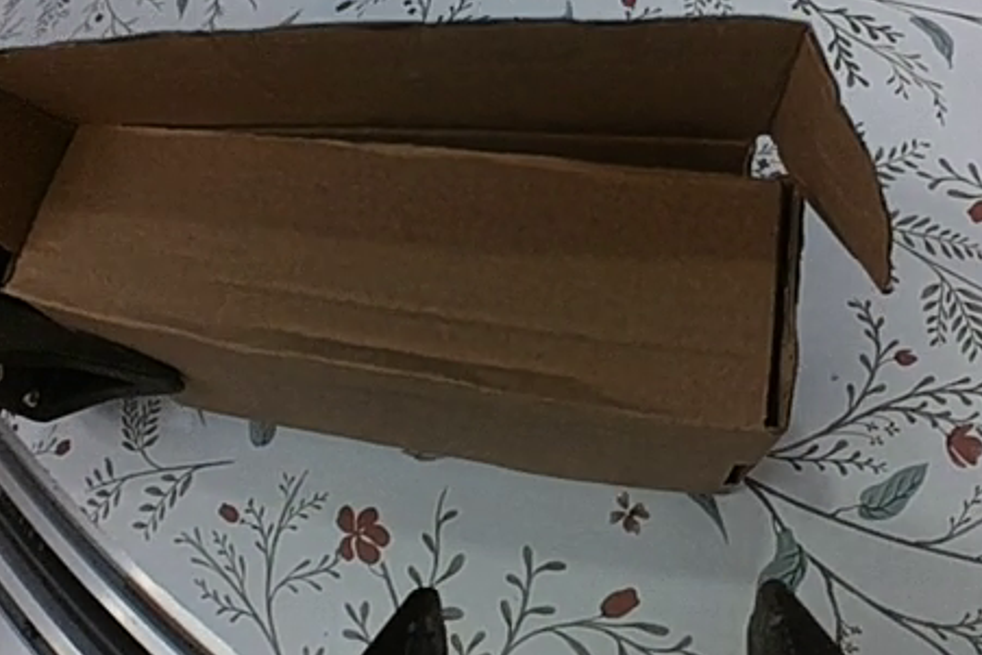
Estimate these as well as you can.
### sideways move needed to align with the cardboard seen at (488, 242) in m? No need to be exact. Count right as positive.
-0.02

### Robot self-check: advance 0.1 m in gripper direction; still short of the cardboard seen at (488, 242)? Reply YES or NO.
NO

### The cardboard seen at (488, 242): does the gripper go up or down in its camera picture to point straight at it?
up

